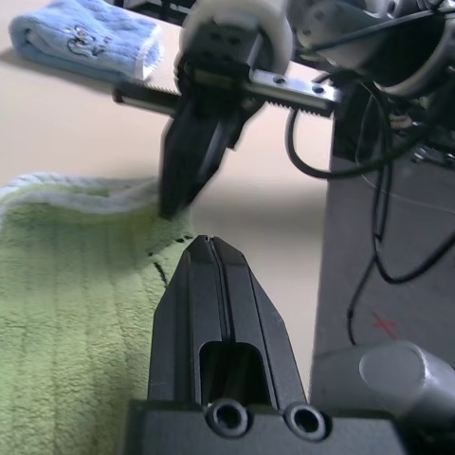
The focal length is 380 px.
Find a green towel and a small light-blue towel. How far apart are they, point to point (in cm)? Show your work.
Green towel: pixel (25, 359), depth ≈ 15.2 cm
Small light-blue towel: pixel (92, 38), depth ≈ 36.8 cm
Gap in the image plane ≈ 24.3 cm
Depth gap = 36.8 - 15.2 = 21.6 cm
Straight-line distance = √(gap in the image plane² + depth gap²) = √(24.3² + 21.6²) = 32.5 cm
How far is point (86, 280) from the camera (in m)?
0.19
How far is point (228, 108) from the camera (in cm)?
20.7
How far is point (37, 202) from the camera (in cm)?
19.9
